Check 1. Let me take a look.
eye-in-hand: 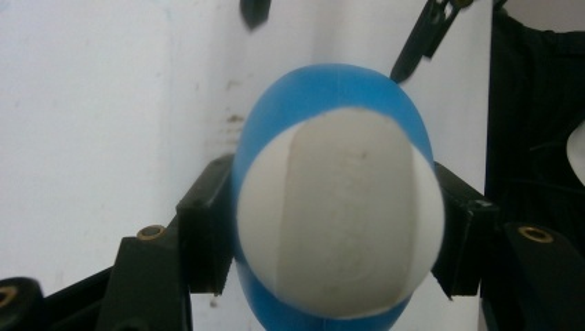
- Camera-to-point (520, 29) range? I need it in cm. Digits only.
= 37.3
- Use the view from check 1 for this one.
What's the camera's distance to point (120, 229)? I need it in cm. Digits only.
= 28.9
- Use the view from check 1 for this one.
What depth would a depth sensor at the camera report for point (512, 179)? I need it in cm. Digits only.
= 39.2
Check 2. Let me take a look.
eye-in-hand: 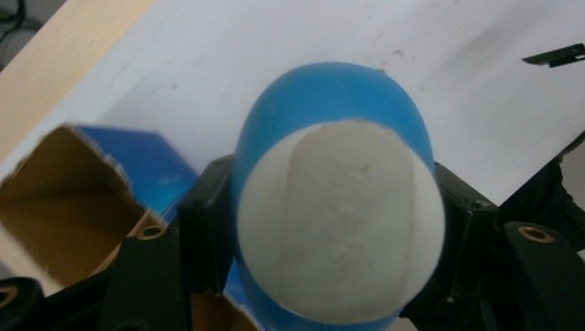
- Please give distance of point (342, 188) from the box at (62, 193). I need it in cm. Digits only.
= 34.9
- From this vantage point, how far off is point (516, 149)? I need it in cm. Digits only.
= 39.1
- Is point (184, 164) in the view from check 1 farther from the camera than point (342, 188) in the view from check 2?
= Yes.
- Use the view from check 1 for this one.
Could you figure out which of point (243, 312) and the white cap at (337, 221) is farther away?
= point (243, 312)
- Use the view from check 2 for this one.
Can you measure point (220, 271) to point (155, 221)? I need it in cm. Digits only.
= 17.7
